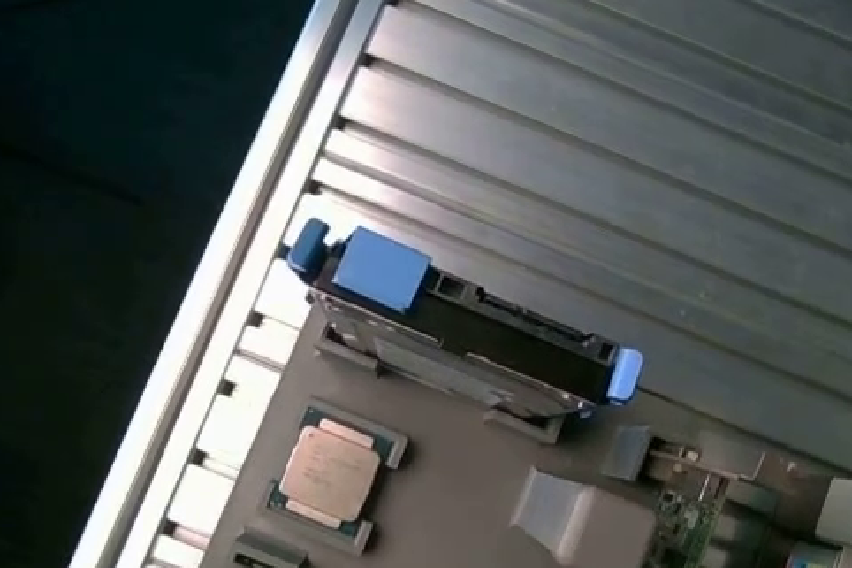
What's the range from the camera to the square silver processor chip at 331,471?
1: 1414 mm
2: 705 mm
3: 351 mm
3
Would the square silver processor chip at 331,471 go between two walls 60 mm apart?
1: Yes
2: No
1
